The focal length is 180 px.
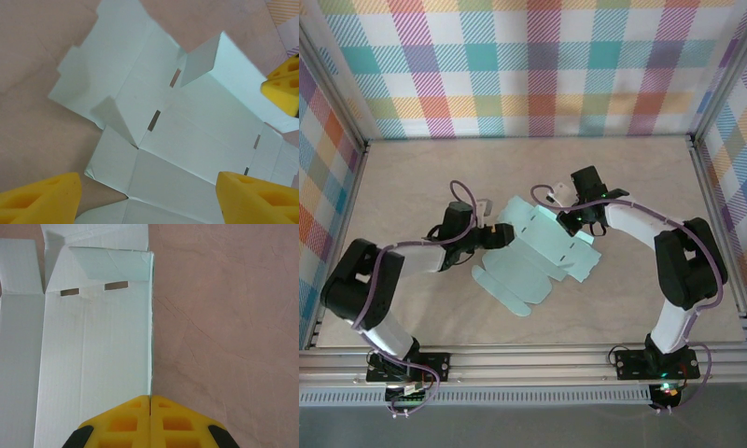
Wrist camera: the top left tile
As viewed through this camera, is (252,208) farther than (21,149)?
No

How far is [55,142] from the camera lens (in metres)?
0.121

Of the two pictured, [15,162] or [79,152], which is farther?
[79,152]

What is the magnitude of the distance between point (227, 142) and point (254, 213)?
0.576 feet

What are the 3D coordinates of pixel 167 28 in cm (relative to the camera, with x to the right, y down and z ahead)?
(2.5, -10.5, 22.6)

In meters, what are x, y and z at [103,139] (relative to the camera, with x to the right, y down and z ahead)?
(-0.033, 0.020, 0.141)

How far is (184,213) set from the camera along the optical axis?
6.51 inches

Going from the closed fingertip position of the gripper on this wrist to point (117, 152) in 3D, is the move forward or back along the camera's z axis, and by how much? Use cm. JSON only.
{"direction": "forward", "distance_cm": 5.2}

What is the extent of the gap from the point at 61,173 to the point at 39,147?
0.022 meters

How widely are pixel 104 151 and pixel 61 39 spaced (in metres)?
0.094

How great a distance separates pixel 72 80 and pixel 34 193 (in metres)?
0.089

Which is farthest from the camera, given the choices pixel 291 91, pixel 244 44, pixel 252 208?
pixel 244 44

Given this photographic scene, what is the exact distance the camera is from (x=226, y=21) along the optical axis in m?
0.339

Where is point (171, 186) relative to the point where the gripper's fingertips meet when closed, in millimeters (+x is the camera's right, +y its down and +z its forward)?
(22, 32, 73)

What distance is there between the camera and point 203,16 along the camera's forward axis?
0.951 feet

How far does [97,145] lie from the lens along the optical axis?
0.449ft

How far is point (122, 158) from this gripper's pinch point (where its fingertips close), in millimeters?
56

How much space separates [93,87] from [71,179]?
82mm

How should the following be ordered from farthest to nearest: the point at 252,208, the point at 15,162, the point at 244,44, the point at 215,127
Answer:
the point at 244,44, the point at 215,127, the point at 15,162, the point at 252,208

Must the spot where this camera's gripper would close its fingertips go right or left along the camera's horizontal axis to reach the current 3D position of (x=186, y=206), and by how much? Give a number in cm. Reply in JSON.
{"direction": "right", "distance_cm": 3.6}

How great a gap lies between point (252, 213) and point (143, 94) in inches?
5.03

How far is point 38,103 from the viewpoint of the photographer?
0.121 meters

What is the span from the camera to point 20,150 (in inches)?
4.29

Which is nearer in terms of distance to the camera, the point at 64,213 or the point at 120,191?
the point at 64,213

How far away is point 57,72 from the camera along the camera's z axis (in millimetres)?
134

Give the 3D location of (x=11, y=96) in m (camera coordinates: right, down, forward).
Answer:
(-0.085, -0.010, 0.114)

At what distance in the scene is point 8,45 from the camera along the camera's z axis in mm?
120
